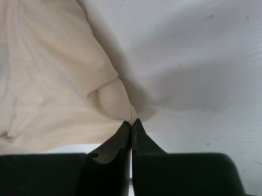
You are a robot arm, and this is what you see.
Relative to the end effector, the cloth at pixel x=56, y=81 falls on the left.
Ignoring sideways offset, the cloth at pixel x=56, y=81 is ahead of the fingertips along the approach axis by 4.2 cm.
